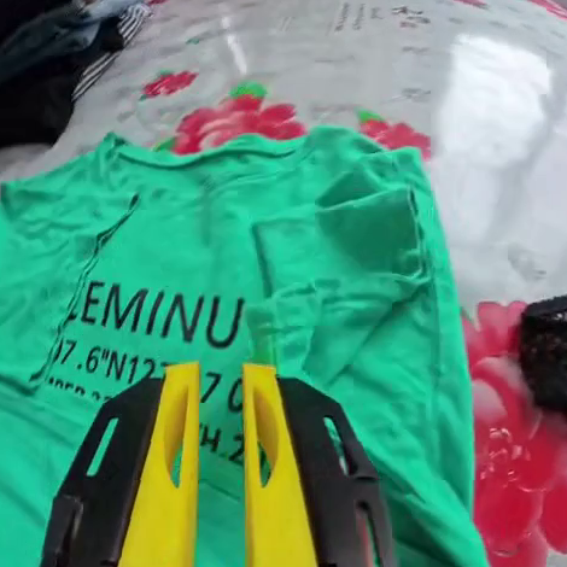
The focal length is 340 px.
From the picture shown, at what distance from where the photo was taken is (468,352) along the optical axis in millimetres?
216

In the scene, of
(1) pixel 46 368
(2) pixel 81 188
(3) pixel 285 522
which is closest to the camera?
(3) pixel 285 522

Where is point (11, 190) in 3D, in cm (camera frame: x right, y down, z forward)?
(-31.8, -13.8, 33.0)

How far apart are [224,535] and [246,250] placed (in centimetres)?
19.7

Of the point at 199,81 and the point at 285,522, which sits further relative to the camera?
the point at 199,81

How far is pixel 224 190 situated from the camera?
11.34 inches

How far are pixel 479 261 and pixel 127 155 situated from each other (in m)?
0.349

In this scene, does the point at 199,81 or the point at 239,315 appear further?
the point at 199,81

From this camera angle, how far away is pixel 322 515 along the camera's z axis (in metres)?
0.061

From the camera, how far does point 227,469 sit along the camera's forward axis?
18.5 centimetres

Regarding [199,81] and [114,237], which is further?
[199,81]

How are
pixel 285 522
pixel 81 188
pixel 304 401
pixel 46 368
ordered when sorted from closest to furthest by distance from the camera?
1. pixel 285 522
2. pixel 304 401
3. pixel 46 368
4. pixel 81 188

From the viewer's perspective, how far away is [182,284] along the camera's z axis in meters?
0.252

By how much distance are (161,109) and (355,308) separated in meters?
0.357

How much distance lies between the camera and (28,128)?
1.336 feet

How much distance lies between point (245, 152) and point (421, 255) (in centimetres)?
17.6

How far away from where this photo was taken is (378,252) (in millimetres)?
242

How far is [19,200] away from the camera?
329mm

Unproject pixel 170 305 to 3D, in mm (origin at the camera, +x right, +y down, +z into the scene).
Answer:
(-83, 15, 244)

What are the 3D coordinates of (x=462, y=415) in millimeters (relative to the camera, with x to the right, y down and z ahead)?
(111, 70, 184)

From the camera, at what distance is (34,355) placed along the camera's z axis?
0.772 feet

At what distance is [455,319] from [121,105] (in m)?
0.479

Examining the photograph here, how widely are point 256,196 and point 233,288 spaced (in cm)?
8.7
